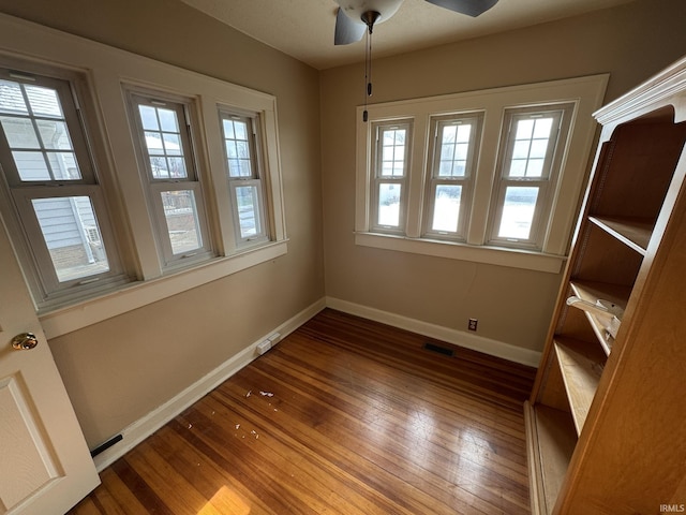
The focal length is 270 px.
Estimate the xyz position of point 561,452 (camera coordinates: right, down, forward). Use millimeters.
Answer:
(1229, 1096, 1497)

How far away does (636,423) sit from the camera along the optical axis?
0.87m

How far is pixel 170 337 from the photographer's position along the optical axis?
1.77 m

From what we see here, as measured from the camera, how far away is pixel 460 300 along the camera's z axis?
2.50m

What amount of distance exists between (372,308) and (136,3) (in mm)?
2889

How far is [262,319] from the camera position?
2.50 m

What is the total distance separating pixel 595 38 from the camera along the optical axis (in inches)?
65.0

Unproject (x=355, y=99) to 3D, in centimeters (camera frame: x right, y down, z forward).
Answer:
(12, -150, 252)

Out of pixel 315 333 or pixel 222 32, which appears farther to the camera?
pixel 315 333

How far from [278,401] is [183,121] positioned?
2053 millimetres

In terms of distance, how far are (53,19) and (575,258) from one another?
279cm

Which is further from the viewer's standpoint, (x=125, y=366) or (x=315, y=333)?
(x=315, y=333)

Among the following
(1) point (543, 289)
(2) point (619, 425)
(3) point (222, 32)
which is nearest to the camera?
(2) point (619, 425)

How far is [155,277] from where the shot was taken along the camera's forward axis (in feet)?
5.34

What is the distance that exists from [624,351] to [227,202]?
222cm

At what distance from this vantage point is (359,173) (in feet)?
8.73

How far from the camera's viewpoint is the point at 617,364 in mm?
856

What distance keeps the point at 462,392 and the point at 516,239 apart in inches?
51.7

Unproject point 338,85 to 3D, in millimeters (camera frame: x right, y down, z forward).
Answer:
(-47, -1675, 2586)

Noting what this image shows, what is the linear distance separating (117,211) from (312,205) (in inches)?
67.7

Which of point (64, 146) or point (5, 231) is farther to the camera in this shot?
point (64, 146)

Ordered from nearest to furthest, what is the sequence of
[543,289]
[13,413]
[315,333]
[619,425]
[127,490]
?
[619,425] → [13,413] → [127,490] → [543,289] → [315,333]

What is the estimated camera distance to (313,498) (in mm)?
1380
